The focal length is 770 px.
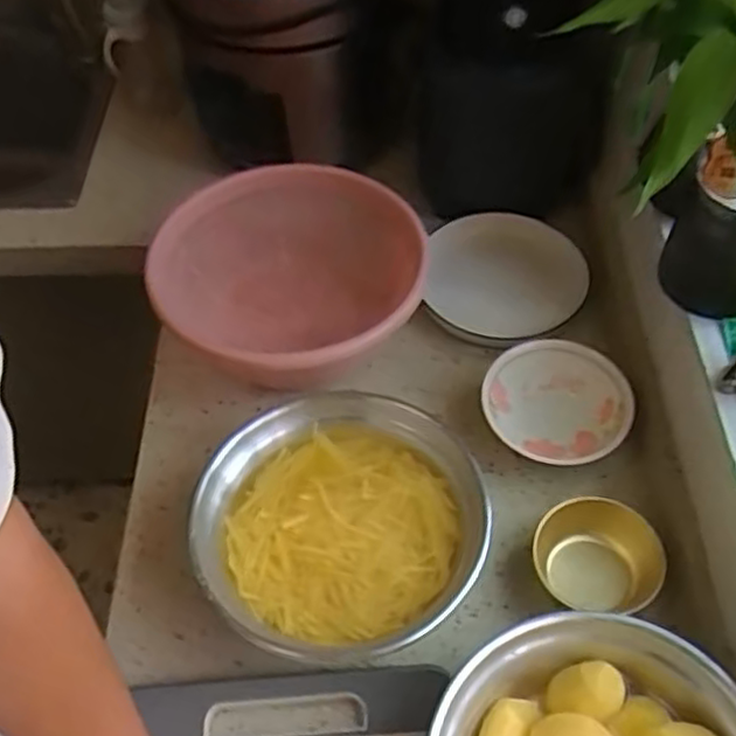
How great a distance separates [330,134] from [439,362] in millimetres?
468

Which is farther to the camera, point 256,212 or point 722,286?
point 256,212

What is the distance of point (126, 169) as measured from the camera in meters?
1.107

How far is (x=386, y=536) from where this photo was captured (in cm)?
68.0

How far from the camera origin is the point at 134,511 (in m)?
0.757

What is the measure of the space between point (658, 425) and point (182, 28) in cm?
69.4

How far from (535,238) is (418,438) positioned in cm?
33.9

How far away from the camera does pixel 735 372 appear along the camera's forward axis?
0.642 metres

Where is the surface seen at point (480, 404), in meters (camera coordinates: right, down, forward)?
(0.118, 0.039, 0.798)

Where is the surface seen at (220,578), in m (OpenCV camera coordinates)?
(-0.121, 0.174, 0.625)

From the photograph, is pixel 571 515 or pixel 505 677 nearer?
pixel 505 677

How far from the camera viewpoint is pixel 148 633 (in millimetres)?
680

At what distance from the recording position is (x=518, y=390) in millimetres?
813

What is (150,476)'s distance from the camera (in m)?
0.782

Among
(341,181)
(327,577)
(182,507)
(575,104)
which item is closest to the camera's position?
(327,577)

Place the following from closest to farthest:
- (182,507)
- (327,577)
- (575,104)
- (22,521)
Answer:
(22,521)
(327,577)
(182,507)
(575,104)

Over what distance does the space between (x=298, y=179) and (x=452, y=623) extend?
51.2 cm

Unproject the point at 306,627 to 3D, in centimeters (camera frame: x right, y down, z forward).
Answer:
(-5.1, 21.8, 63.1)

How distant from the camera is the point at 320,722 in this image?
0.625 metres

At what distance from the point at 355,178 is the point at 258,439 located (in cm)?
34.9

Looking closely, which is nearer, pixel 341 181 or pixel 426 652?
pixel 426 652

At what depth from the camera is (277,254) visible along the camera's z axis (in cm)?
92.8

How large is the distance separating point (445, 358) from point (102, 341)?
1.527ft
